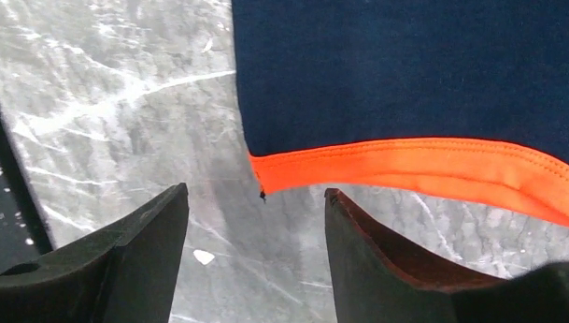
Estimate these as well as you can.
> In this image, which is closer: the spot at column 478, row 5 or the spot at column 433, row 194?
spot at column 478, row 5
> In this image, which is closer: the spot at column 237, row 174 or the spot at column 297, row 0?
spot at column 297, row 0
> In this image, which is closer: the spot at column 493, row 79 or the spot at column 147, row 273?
spot at column 147, row 273
